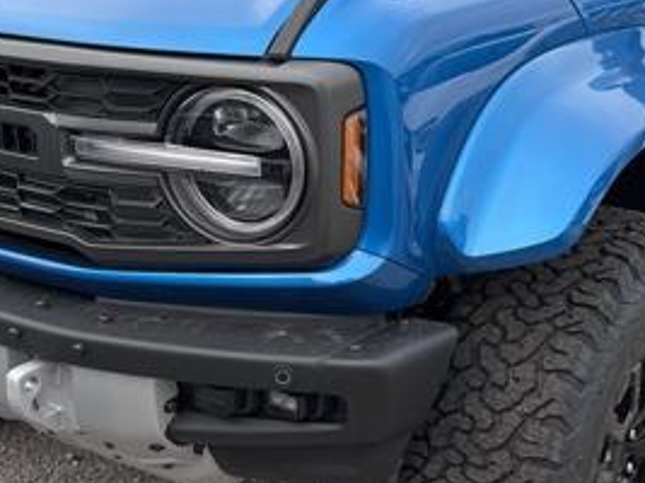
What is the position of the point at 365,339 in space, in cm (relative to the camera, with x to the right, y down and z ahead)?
(7, 14, 178)

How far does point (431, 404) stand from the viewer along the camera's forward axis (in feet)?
6.09

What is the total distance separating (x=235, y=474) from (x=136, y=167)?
21.1 inches

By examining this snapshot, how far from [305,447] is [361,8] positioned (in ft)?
2.21

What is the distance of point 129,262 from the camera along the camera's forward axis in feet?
6.16

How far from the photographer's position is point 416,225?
5.83 ft

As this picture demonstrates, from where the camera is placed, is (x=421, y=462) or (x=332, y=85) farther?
(x=421, y=462)

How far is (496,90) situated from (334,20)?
0.33 m

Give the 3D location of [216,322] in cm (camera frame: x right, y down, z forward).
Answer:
(-16, 12, 184)

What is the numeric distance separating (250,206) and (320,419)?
0.34 m

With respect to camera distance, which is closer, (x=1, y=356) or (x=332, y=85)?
(x=332, y=85)

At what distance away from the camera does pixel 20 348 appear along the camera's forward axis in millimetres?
1922

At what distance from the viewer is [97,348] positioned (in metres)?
1.83

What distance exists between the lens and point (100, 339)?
5.99ft

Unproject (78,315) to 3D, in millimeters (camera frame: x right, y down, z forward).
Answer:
(-377, 113, 1907)

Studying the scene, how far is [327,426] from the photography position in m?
1.80

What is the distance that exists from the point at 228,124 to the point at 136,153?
0.14 m

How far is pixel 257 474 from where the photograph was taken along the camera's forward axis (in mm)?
1945

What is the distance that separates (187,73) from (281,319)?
1.31 ft

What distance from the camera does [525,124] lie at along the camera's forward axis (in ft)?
6.28

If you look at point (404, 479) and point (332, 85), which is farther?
point (404, 479)
